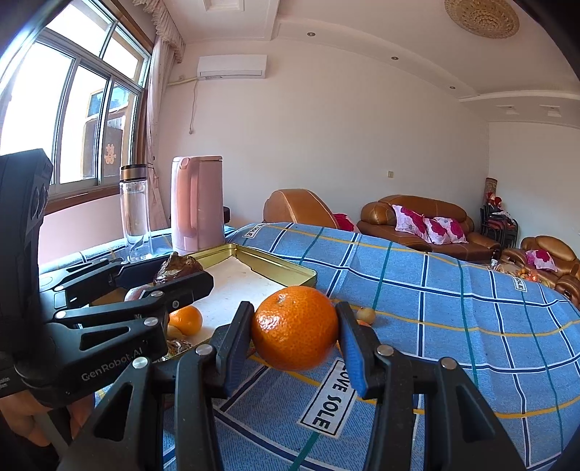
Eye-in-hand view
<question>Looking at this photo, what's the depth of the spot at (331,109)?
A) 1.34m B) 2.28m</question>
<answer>B) 2.28m</answer>
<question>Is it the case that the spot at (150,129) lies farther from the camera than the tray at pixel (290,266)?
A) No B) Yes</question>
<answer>B) Yes</answer>
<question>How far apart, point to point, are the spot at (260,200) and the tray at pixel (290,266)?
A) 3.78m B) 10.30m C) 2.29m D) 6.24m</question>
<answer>C) 2.29m</answer>
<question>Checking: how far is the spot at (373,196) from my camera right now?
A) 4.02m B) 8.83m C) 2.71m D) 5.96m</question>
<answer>C) 2.71m</answer>
